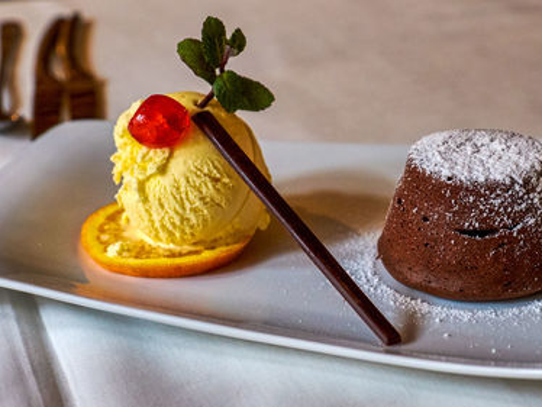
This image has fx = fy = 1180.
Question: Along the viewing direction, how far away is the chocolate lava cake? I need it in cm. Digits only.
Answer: 39.7

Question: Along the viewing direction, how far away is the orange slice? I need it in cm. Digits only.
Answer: 42.4

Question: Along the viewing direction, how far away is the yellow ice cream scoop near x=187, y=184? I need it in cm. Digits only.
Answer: 41.8

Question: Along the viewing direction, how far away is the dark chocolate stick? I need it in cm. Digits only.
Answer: 38.7

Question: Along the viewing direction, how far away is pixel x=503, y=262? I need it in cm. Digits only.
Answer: 39.9

